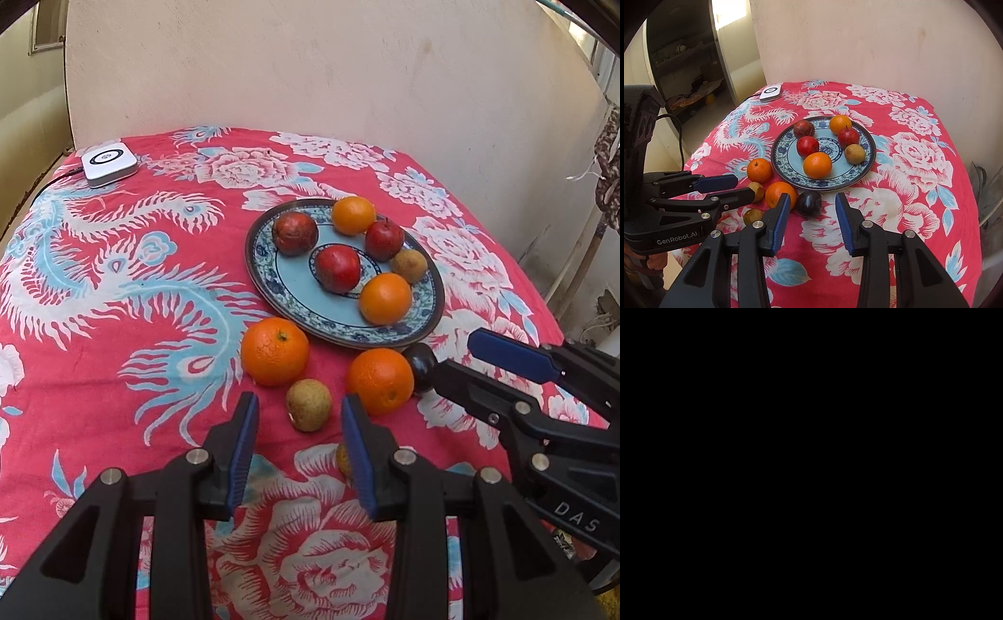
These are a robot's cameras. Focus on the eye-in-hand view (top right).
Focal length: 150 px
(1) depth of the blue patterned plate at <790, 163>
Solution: Close to 0.201 metres.
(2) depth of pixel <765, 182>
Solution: Close to 0.181 metres.
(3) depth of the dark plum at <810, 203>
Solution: Close to 0.141 metres.
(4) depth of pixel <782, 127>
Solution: Close to 0.273 metres.
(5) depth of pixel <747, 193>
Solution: Close to 0.137 metres.
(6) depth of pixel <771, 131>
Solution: Close to 0.267 metres.
